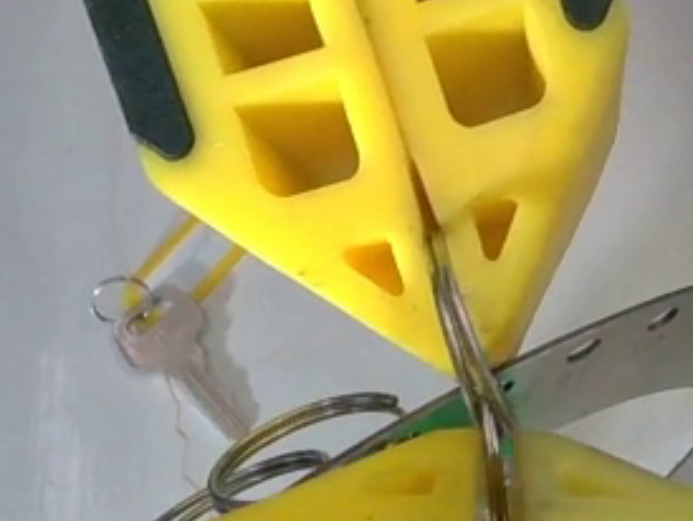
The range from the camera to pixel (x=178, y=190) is 102 mm.
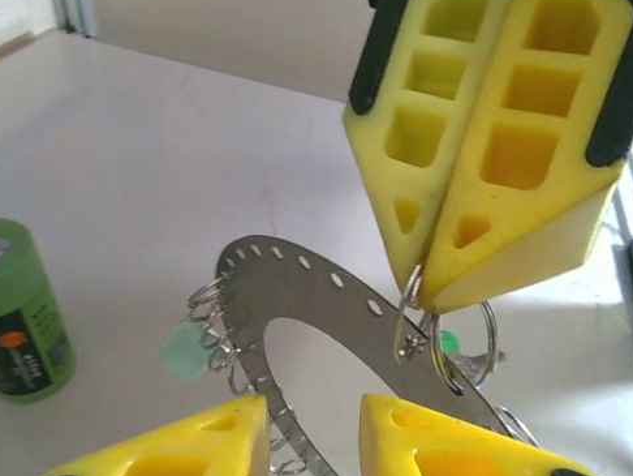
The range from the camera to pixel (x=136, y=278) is 386 mm.
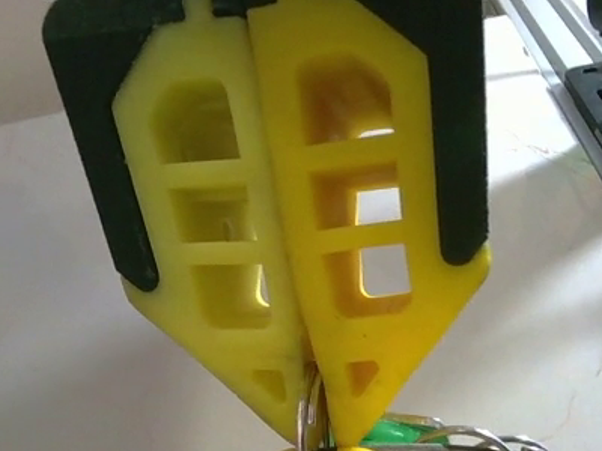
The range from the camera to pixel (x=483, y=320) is 303 mm.
